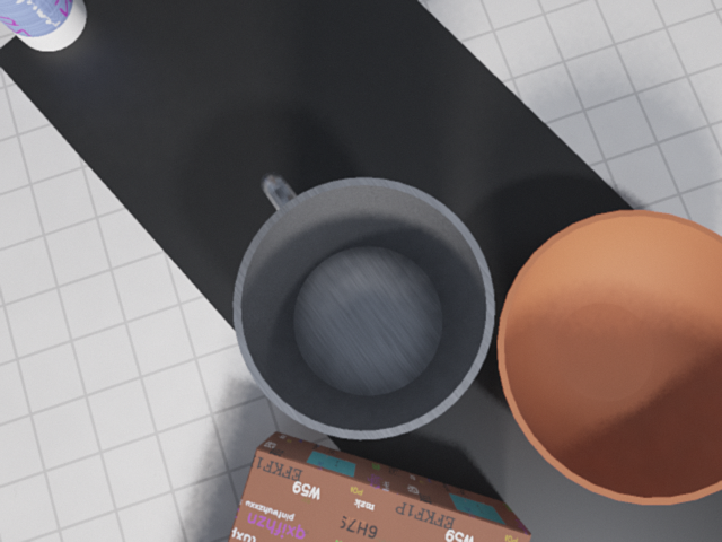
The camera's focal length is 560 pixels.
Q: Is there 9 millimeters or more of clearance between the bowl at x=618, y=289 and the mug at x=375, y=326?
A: Yes.
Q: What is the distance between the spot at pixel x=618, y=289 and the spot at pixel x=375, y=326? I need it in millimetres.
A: 134
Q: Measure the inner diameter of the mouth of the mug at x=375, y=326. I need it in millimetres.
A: 87
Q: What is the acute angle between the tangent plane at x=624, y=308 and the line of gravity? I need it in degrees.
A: 86
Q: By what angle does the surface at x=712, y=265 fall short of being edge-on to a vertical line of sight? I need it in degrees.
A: 22
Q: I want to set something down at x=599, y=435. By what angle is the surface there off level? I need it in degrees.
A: 41
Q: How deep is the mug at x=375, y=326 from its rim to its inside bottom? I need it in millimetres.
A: 112
